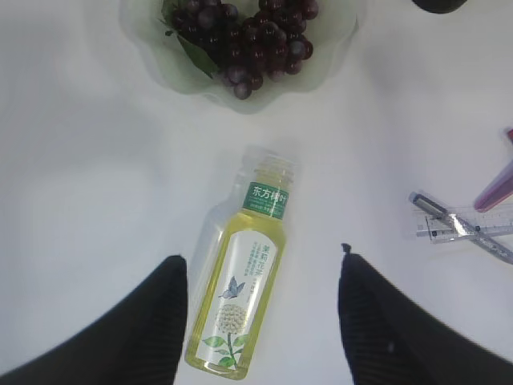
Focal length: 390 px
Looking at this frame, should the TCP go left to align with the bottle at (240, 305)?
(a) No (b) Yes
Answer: b
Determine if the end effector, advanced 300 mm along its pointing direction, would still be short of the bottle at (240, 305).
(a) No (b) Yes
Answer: a
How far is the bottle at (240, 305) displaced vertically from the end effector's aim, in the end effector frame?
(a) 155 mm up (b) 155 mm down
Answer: b
